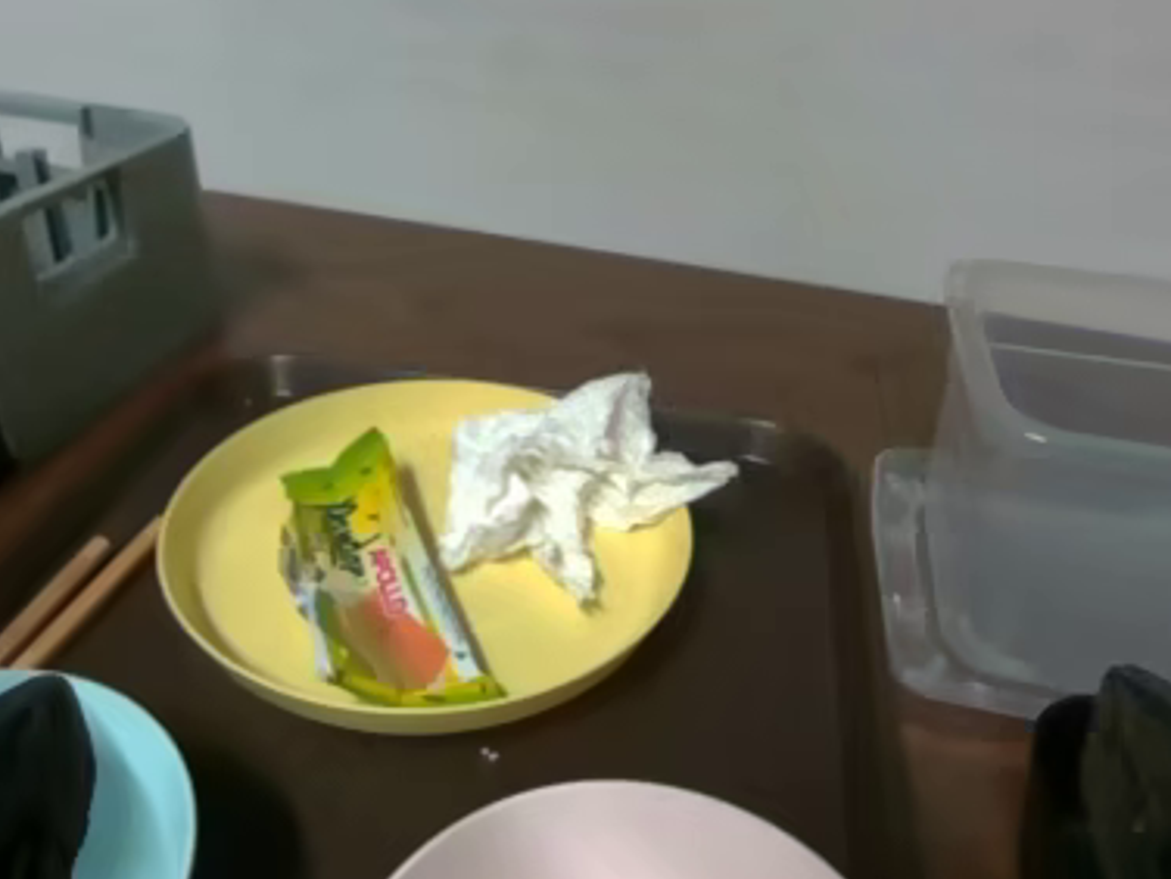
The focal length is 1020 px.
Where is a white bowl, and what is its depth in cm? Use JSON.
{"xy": [599, 868], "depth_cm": 23.2}
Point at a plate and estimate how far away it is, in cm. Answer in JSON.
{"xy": [552, 643], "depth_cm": 32.9}
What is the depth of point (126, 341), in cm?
46.0
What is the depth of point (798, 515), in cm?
40.2
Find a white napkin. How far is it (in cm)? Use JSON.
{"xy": [559, 469], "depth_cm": 37.8}
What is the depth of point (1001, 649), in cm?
31.8
